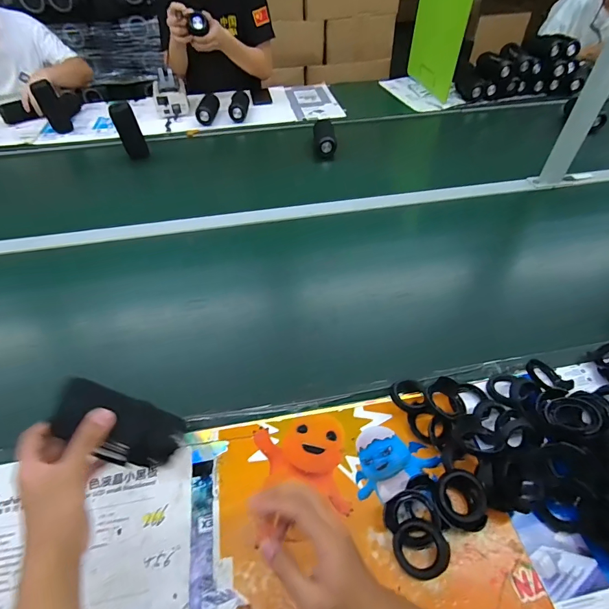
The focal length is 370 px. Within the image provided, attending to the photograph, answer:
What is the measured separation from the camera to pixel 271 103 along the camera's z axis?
1461 millimetres

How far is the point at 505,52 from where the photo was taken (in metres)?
1.39

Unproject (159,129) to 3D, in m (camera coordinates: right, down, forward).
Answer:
(-0.525, -0.635, 1.324)

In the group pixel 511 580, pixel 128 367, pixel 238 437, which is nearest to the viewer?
pixel 511 580

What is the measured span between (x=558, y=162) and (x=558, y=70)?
2.427ft

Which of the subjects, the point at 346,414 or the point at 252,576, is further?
the point at 346,414

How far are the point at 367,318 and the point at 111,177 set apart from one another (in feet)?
3.74

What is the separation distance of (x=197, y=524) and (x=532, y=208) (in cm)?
108.4

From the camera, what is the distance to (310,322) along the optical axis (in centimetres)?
97.2

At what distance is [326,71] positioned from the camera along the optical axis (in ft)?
8.13

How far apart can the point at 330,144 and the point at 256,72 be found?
63.9cm

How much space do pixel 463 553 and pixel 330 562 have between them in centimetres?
20.9

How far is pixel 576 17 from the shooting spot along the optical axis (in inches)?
69.27

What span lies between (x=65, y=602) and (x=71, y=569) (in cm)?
2.5

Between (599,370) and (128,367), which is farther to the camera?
(128,367)

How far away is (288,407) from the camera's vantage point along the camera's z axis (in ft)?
1.90

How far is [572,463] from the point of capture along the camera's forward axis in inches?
19.46

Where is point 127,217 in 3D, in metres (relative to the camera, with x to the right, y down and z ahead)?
(-0.722, -0.355, 1.488)

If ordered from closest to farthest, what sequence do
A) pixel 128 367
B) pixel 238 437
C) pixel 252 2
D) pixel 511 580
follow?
pixel 511 580 < pixel 238 437 < pixel 128 367 < pixel 252 2

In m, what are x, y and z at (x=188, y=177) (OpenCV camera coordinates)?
(-0.472, -0.517, 1.492)

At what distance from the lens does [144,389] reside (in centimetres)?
86.1

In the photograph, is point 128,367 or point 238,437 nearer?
point 238,437

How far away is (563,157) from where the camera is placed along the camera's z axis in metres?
0.96
